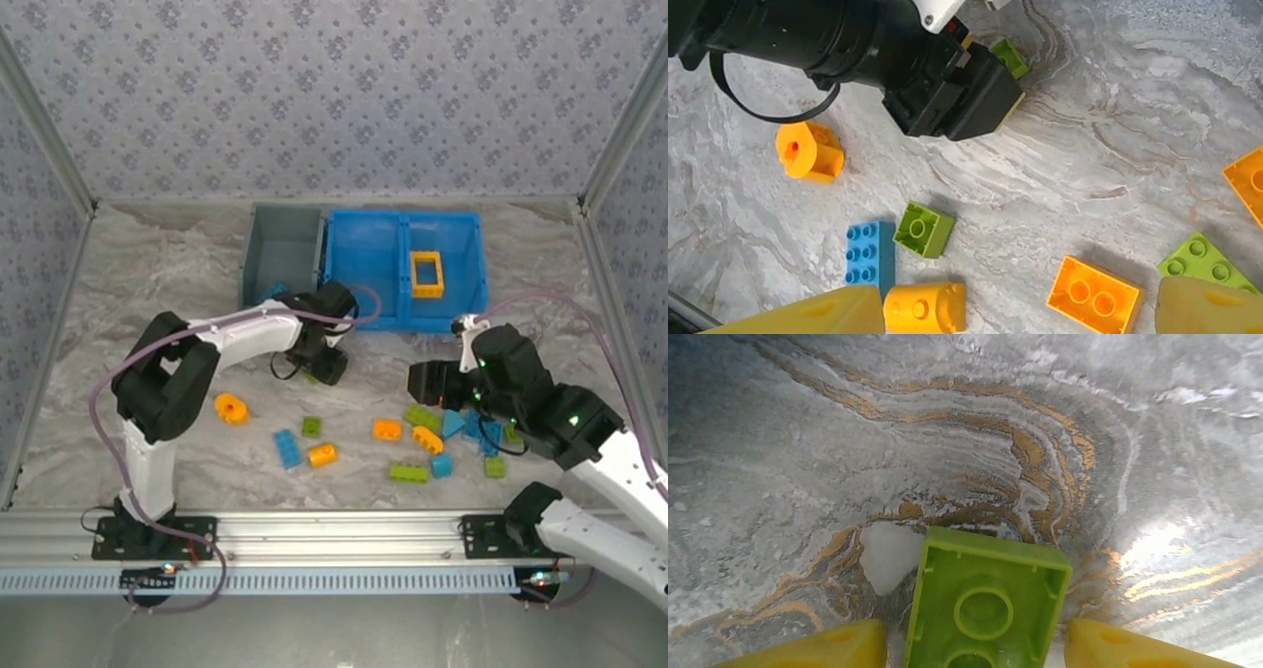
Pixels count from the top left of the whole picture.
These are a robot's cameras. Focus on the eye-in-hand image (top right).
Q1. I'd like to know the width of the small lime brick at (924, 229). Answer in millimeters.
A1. 38 mm, roughly.

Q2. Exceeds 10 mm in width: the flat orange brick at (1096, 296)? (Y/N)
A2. Y.

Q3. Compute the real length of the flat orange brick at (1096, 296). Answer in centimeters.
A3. 4.9 cm or so.

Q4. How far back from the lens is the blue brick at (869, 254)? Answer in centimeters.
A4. Around 35.2 cm.

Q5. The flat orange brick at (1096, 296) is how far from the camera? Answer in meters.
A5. It's about 0.270 m away.

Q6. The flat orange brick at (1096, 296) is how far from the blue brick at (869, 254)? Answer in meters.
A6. About 0.174 m, straight-line.

